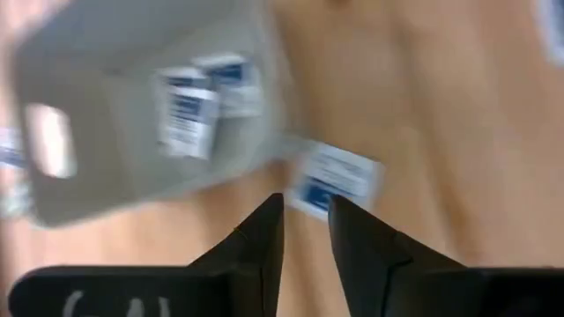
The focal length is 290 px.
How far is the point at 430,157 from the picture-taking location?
0.175m

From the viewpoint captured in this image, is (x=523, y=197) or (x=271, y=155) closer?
(x=523, y=197)

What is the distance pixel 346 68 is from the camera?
0.194 m

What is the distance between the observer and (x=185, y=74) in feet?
0.762

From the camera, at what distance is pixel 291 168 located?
210mm

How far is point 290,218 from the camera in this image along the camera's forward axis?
20.9 cm

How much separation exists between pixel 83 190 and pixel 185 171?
3.07 inches

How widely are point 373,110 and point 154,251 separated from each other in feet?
0.733

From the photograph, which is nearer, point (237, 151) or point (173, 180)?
point (237, 151)

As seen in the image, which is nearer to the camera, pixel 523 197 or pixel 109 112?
pixel 523 197

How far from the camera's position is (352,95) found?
193mm

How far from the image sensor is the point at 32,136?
0.203 m

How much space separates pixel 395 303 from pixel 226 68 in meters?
0.203

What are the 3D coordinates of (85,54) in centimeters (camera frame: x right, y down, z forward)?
(-15.9, -8.6, 22.6)

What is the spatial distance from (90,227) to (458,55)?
355 millimetres

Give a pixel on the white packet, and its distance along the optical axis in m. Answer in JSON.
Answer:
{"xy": [333, 179], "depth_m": 0.197}

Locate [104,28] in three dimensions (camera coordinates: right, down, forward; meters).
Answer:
(-0.131, -0.097, 0.206)

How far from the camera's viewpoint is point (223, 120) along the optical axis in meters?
0.225
